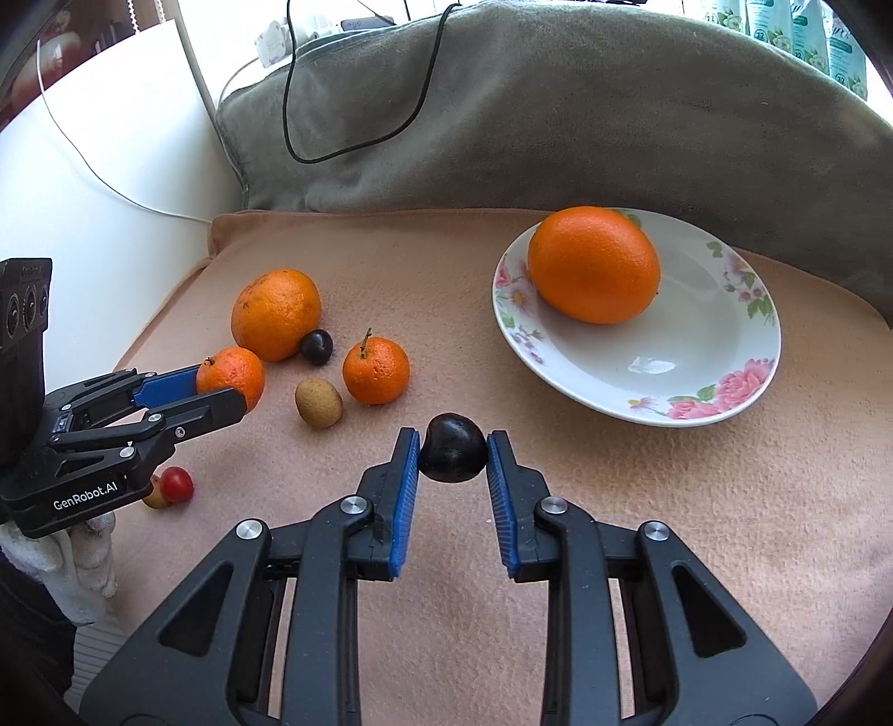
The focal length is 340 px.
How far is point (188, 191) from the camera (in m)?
0.33
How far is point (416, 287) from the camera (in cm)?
24.9
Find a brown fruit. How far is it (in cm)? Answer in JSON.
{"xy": [317, 410], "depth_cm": 17.5}
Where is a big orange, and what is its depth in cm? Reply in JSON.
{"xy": [593, 265], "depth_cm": 15.7}
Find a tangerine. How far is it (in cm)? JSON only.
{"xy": [231, 376], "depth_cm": 14.6}
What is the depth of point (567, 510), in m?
0.08
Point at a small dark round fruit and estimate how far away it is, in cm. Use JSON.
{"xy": [452, 455], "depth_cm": 11.0}
